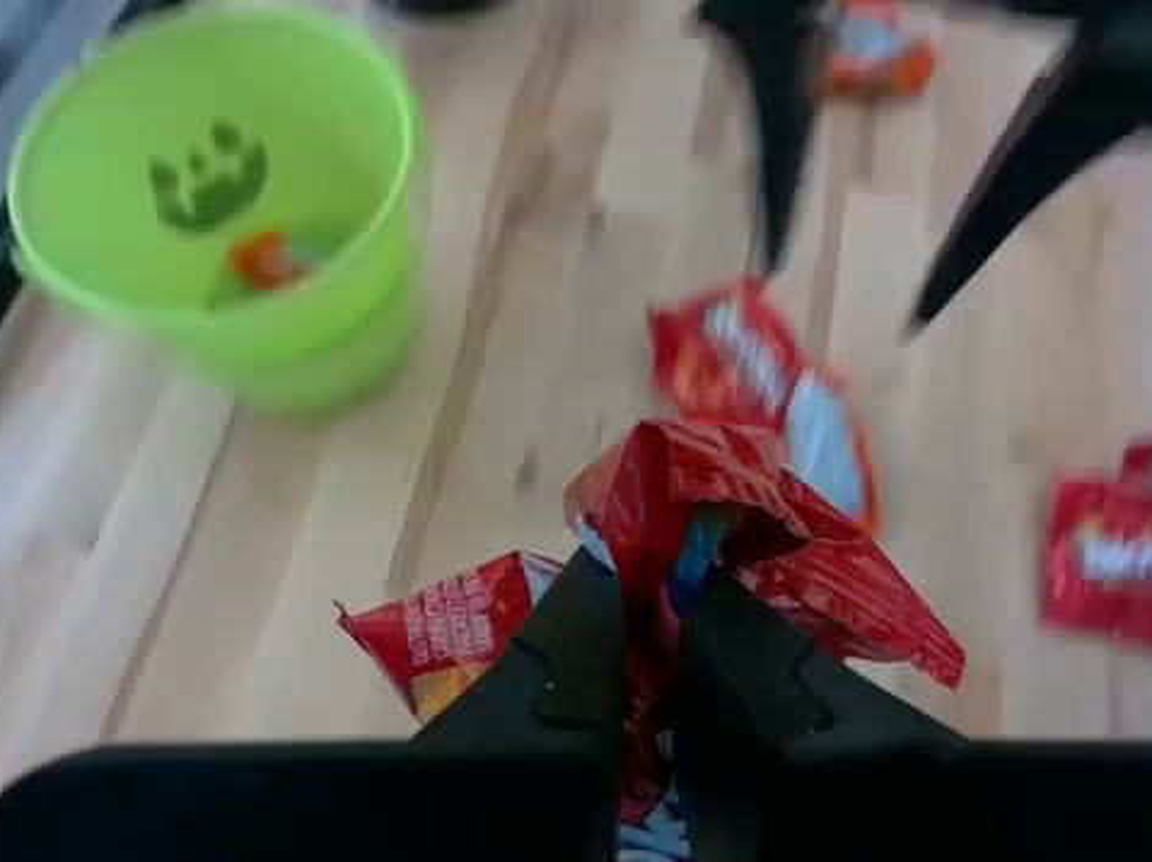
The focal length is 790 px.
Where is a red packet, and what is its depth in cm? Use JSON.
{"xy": [1138, 544], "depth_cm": 33.0}
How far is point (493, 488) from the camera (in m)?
0.356
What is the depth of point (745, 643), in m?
0.075
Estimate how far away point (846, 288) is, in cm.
39.5
